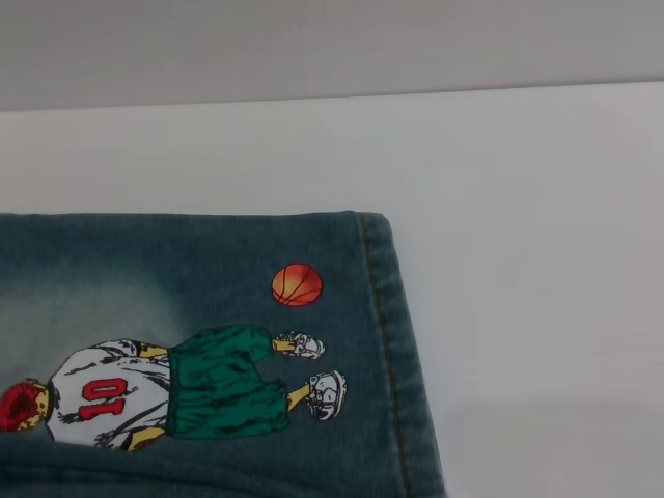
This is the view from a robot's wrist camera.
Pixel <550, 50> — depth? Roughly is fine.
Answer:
Roughly 41 cm.
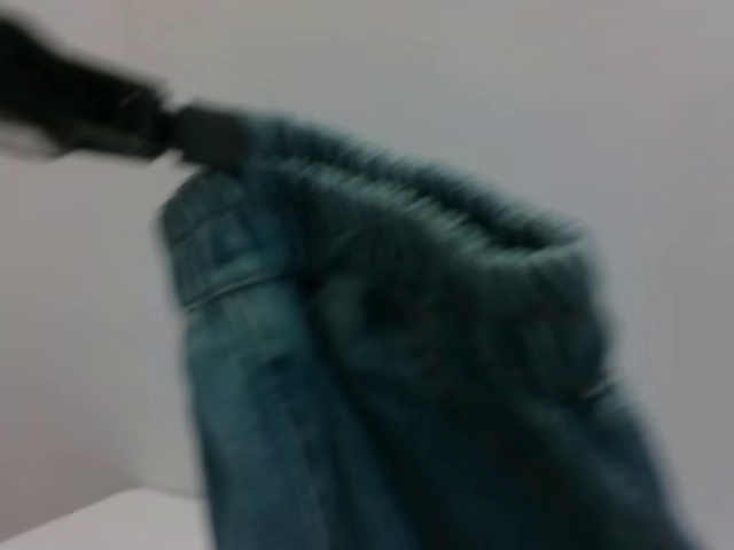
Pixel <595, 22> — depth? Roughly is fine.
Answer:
Roughly 41 cm.
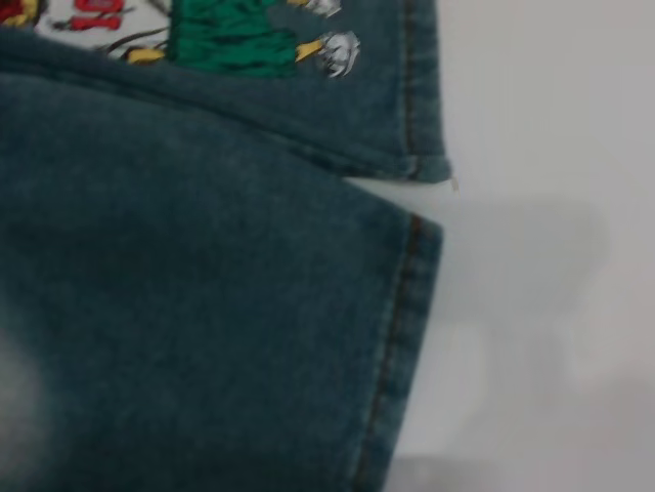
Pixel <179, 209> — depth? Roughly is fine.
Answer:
Roughly 25 cm.
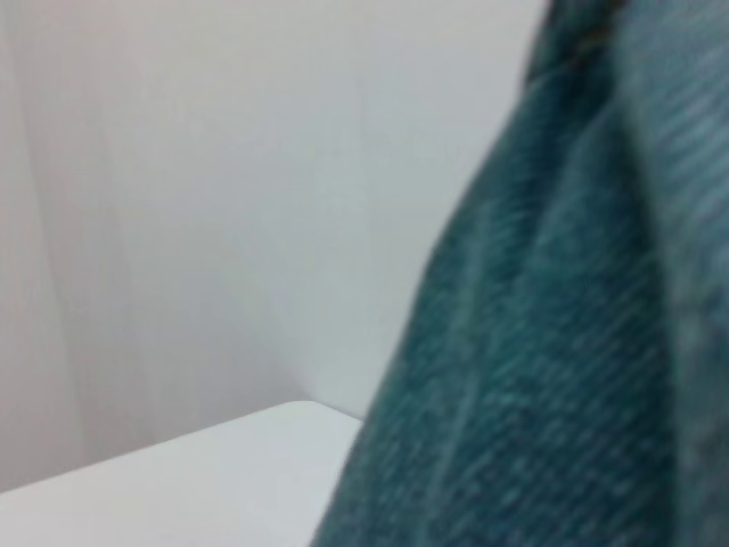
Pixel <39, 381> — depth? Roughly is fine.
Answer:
Roughly 102 cm.
